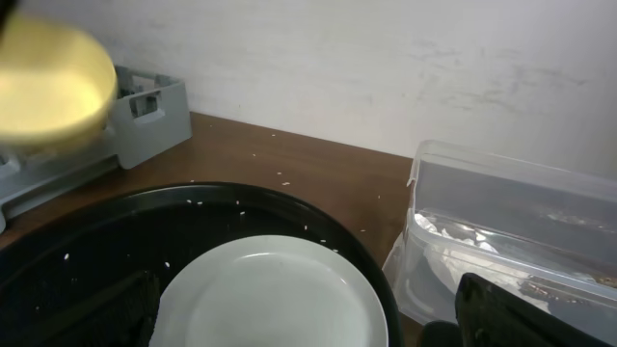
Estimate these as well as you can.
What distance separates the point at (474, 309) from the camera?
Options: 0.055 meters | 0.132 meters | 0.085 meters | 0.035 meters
0.085 meters
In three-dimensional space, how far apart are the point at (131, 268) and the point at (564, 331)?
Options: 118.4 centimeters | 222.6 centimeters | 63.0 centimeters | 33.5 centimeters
33.5 centimeters
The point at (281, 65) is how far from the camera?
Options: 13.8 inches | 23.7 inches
23.7 inches
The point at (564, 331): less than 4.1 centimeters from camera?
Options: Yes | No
No
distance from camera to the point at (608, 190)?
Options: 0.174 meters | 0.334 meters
0.334 meters
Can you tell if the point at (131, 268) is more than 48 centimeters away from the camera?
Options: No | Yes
No
